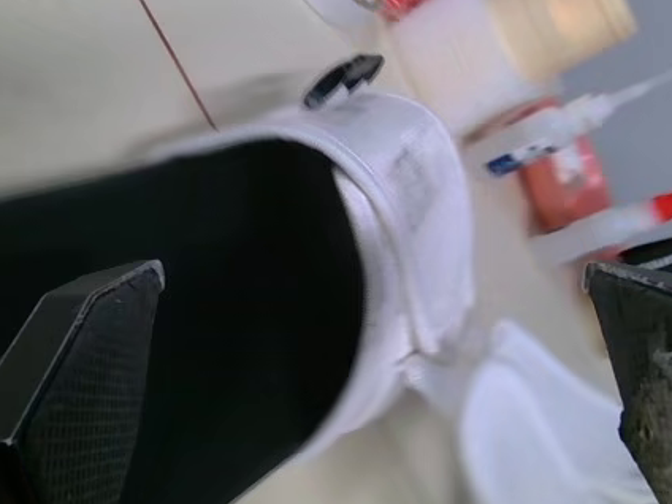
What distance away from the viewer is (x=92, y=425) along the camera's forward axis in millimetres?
71

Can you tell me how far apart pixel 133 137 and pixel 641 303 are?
17.3cm

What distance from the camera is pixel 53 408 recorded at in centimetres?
6.2

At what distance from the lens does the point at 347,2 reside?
376 millimetres

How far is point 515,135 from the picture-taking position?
454mm

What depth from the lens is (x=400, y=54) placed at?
0.436 meters

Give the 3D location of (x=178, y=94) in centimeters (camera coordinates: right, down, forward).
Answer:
(-6.2, -6.2, 24.1)

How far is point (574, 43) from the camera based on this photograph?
40.6 centimetres

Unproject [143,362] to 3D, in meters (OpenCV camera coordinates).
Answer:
(-0.029, 0.017, 0.093)

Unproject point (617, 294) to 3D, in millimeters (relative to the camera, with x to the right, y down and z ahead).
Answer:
(42, 6, 95)

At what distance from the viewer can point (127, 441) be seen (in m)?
0.085

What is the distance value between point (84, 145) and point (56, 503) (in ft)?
0.499

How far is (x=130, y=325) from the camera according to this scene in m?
0.087

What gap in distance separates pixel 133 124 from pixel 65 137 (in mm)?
30

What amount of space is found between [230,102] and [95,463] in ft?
0.708

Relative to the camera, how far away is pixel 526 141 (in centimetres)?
45.1

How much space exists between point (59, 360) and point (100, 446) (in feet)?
0.054
